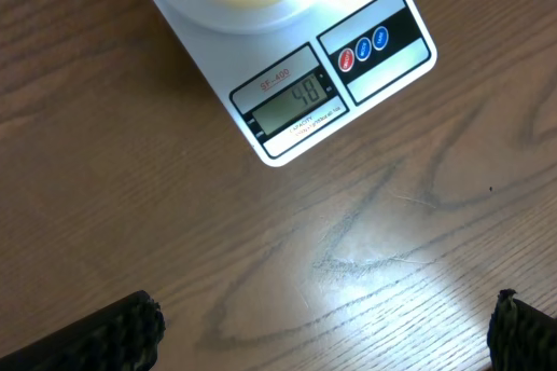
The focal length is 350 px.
the scale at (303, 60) z-depth:
242 millimeters
in-plane offset from the tool axis to the scale:
18 millimeters left, 49 millimeters up
